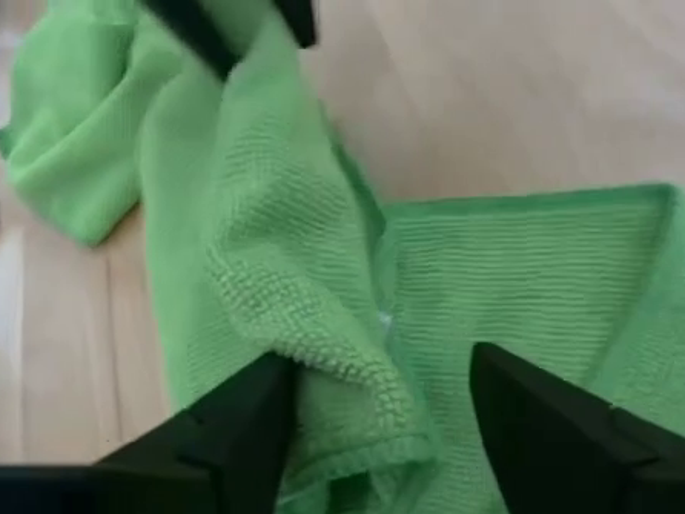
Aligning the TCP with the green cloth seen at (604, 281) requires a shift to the right.
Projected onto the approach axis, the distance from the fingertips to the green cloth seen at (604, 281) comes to 3.4 cm.
